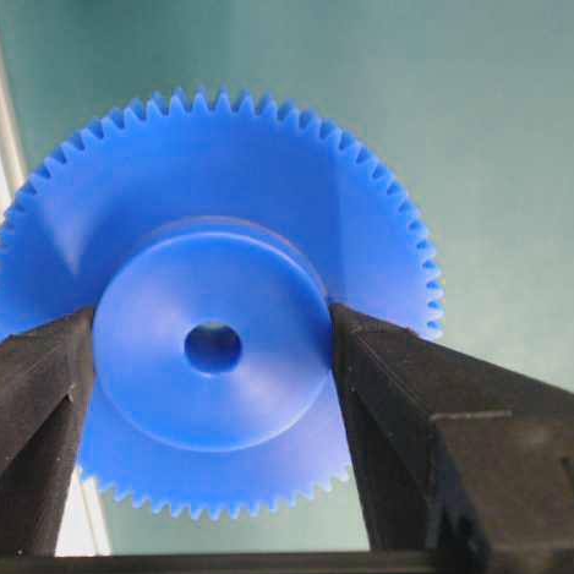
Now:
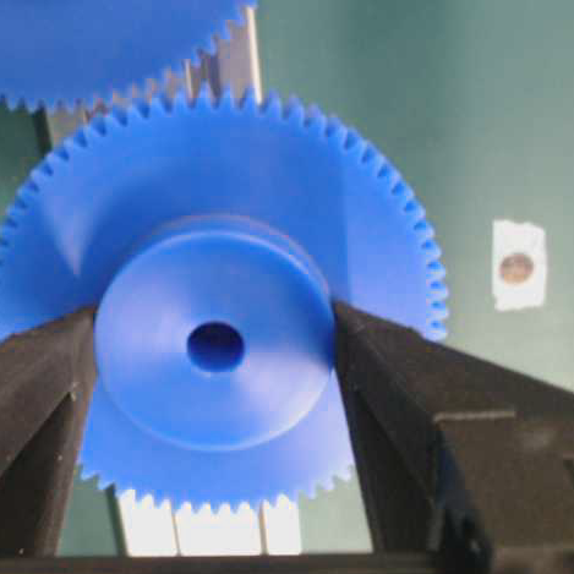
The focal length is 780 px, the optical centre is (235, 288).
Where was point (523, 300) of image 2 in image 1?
hidden
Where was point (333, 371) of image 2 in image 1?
moved
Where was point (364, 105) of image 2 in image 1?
[93, 65]
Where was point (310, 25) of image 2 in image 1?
out of view
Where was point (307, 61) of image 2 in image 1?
[38, 28]
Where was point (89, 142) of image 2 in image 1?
moved
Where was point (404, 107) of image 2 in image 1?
[129, 65]
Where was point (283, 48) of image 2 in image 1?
[15, 17]
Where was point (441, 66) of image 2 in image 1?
[155, 27]
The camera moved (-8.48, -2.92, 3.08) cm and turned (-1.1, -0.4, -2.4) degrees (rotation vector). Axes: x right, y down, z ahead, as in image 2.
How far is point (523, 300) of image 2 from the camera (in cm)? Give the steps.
Same point in image 1: hidden, so can't triangulate
Depth by eye ≈ 26.7 cm
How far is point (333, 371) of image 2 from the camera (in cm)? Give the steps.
Same point in image 1: it moved, so can't triangulate
Depth by eye ≈ 16.4 cm
